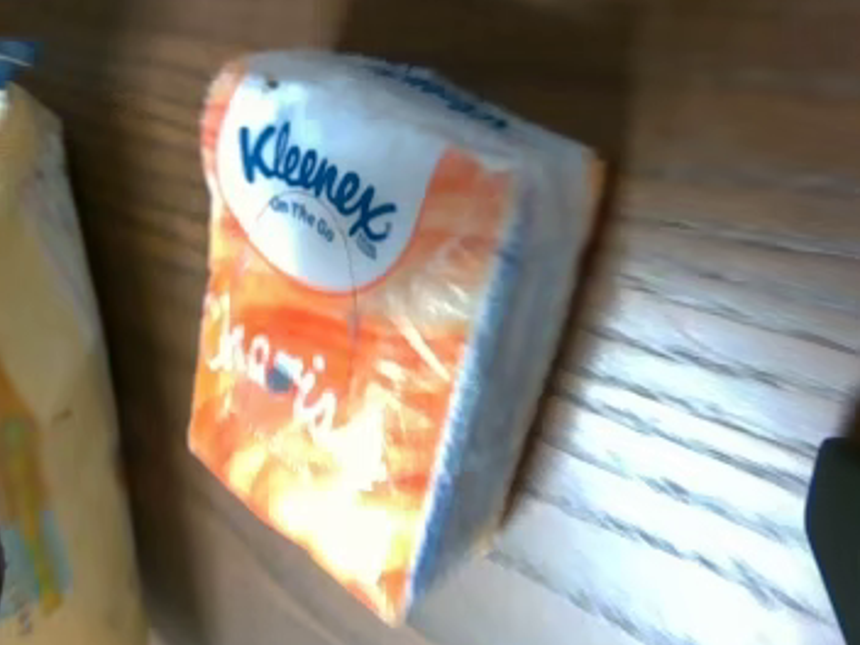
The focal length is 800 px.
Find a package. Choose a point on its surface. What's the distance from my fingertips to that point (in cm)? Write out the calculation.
Where the fingertips would meet: pixel (377, 534), depth ≈ 9.5 cm
Package: pixel (404, 206), depth ≈ 10.4 cm
Ahead = object depth − fingertip depth = 10.4 − 9.5 = 0.9 cm
Right of the fingertips ≈ 0.4 cm
Down from the fingertips ≈ -4.0 cm
Straight-line distance = √(ahead² + right² + down²) = √(0.9² + 0.4² + (-4.0)²) = 4.1 cm
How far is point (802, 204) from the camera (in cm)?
9.6
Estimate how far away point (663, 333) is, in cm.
11.1
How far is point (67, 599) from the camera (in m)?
0.197
